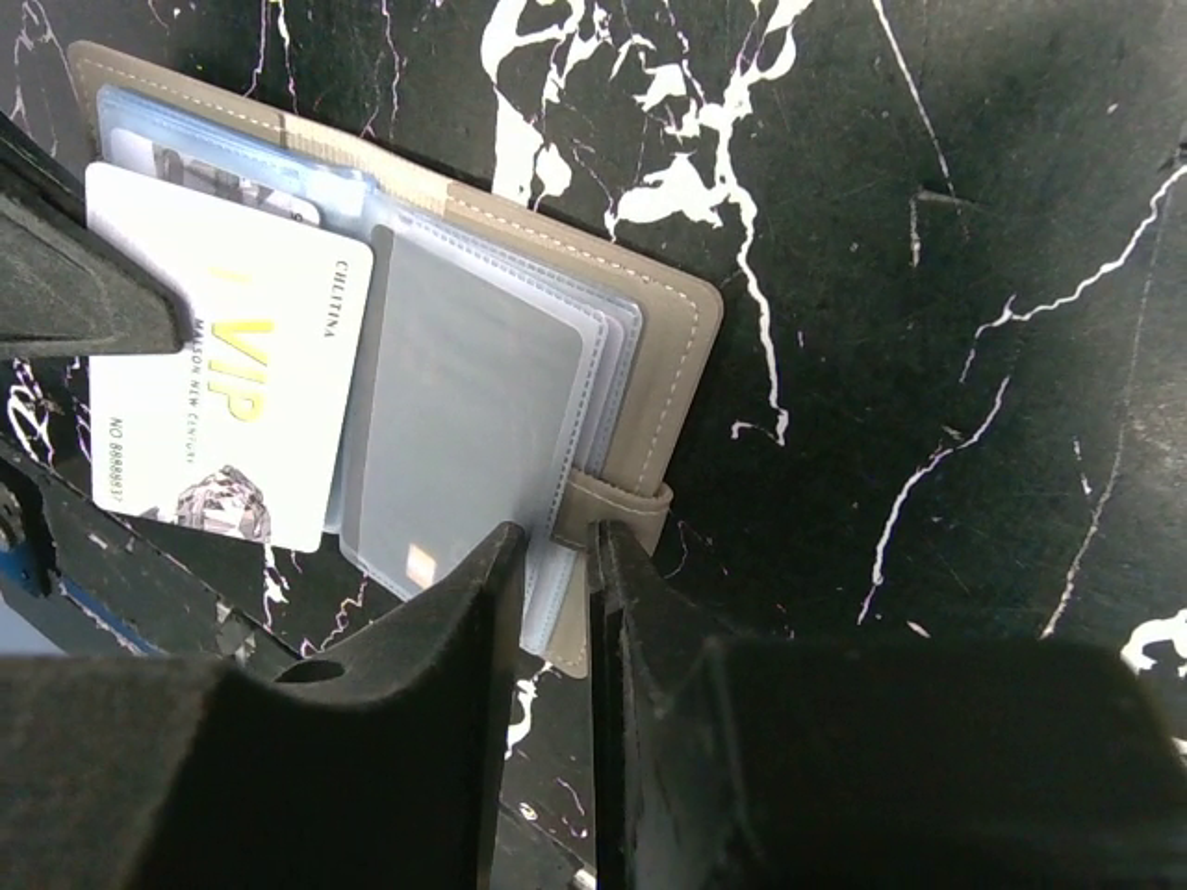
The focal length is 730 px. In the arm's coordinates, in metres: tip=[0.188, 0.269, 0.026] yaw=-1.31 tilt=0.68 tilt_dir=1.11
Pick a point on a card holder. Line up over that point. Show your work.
Card holder: pixel (677, 305)
Spot straight below the gripper: (555, 534)
Gap right in the picture ≈ 0.020 m
Gap up in the picture ≈ 0.048 m
Picture right, in the arm's axes = (cos(yaw), sin(yaw)) = (cos(-1.31), sin(-1.31)) = (0.258, -0.966)
Picture up, in the arm's axes = (-sin(yaw), cos(yaw)) = (0.966, 0.258)
Move = gap right × picture right + gap up × picture up = 0.020 × (0.258, -0.966) + 0.048 × (0.966, 0.258) = (0.052, -0.007) m
Goal = tip + move = (0.188, 0.269) + (0.052, -0.007) = (0.240, 0.262) m
Distance to move = √(0.052² + (-0.007)²) = 0.052 m
Lined up before the move (within 0.02 m)? 0.052 ≥ 0.02, so no
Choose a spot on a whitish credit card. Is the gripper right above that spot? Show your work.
Whitish credit card: pixel (134, 152)
Spot straight below the gripper: (555, 534)
Gap right in the picture ≈ -0.101 m
Gap up in the picture ≈ 0.068 m
Picture right, in the arm's axes = (cos(yaw), sin(yaw)) = (cos(-1.31), sin(-1.31)) = (0.258, -0.966)
Picture up, in the arm's axes = (-sin(yaw), cos(yaw)) = (0.966, 0.258)
Move = gap right × picture right + gap up × picture up = -0.101 × (0.258, -0.966) + 0.068 × (0.966, 0.258) = (0.040, 0.115) m
Goal = tip + move = (0.188, 0.269) + (0.040, 0.115) = (0.228, 0.384) m
Distance to move = √(0.040² + 0.115²) = 0.122 m
Lined up (within 0.02 m)? 0.122 ≥ 0.02, so no
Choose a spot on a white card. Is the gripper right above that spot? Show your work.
White card: pixel (216, 434)
Spot straight below the gripper: (555, 534)
Gap right in the picture ≈ -0.081 m
Gap up in the picture ≈ 0.009 m
Picture right, in the arm's axes = (cos(yaw), sin(yaw)) = (cos(-1.31), sin(-1.31)) = (0.258, -0.966)
Picture up, in the arm's axes = (-sin(yaw), cos(yaw)) = (0.966, 0.258)
Move = gap right × picture right + gap up × picture up = -0.081 × (0.258, -0.966) + 0.009 × (0.966, 0.258) = (-0.012, 0.081) m
Goal = tip + move = (0.188, 0.269) + (-0.012, 0.081) = (0.176, 0.350) m
Distance to move = √((-0.012)² + 0.081²) = 0.082 m
Lined up (within 0.02 m)? 0.082 ≥ 0.02, so no
